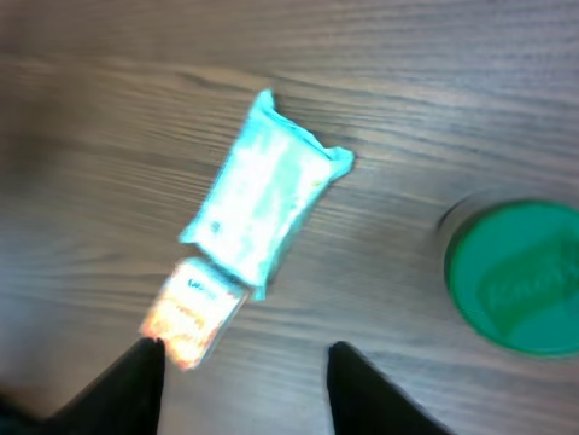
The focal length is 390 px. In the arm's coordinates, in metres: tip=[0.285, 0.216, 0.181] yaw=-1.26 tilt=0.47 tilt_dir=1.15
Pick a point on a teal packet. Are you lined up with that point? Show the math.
Teal packet: at (280, 169)
Where the gripper would land: (347, 236)
Error right in the picture ≈ -0.041 m
Error up in the picture ≈ 0.046 m
Picture right, in the arm's axes = (cos(yaw), sin(yaw)) = (cos(-1.26), sin(-1.26)) = (0.306, -0.952)
Picture up, in the arm's axes = (-sin(yaw), cos(yaw)) = (0.952, 0.306)
Move = error right × picture right + error up × picture up = -0.041 × (0.306, -0.952) + 0.046 × (0.952, 0.306) = (0.031, 0.053) m
Target = tip + move = (0.285, 0.216) + (0.031, 0.053) = (0.316, 0.269) m
Distance to move = √(0.031² + 0.053²) = 0.061 m
Lined up (within 0.02 m)? 0.061 ≥ 0.02, so no
